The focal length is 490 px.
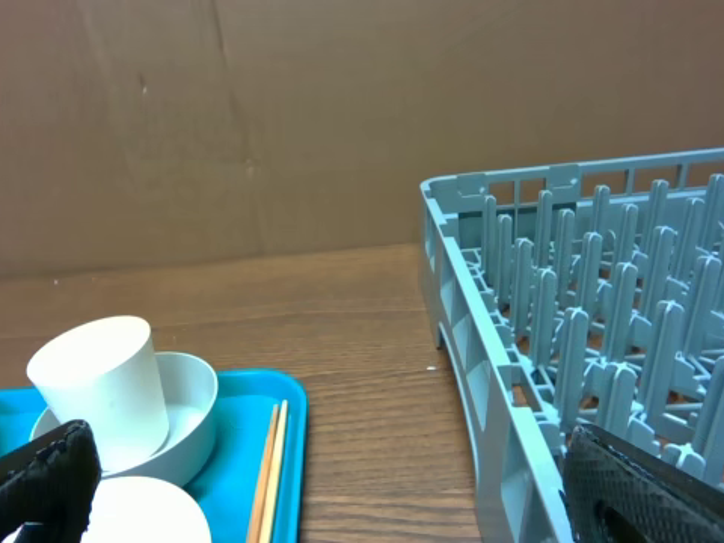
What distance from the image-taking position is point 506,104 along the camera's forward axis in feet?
1.82

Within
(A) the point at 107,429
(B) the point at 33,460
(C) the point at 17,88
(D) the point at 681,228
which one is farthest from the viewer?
(C) the point at 17,88

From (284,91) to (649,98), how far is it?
40.3 cm

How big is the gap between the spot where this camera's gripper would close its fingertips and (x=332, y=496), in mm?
229

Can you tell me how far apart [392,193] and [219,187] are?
0.21 meters

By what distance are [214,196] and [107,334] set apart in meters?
0.31

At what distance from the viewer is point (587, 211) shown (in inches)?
19.28

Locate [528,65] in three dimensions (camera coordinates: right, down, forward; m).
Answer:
(0.179, -0.223, 0.539)

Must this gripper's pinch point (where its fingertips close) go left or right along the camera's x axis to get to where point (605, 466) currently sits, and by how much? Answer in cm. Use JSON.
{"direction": "right", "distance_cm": 4.7}

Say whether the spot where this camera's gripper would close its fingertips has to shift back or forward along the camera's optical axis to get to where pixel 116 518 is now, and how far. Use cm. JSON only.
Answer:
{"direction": "forward", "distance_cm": 15.9}

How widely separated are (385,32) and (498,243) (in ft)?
0.83

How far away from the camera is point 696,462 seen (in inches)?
10.08

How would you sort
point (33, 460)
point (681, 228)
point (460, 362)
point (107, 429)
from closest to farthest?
point (33, 460) < point (107, 429) < point (460, 362) < point (681, 228)

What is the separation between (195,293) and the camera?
55.9 centimetres

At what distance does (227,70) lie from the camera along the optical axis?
531 millimetres

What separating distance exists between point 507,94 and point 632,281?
0.30 m

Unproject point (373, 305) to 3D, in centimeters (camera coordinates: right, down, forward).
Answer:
(1.1, 3.4, 49.5)

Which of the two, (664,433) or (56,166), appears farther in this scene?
(56,166)

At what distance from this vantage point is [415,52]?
52.9cm

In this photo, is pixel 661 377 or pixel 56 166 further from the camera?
pixel 56 166

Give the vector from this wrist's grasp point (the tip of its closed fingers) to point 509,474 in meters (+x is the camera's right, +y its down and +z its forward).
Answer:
(0.072, 0.056, 0.127)

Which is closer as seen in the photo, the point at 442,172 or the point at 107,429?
the point at 107,429

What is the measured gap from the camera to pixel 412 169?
585mm

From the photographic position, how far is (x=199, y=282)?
1.908ft

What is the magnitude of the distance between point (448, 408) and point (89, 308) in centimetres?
43.1

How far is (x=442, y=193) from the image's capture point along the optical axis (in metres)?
0.52

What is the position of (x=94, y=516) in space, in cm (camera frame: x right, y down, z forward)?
(-14.4, 13.2, 25.2)
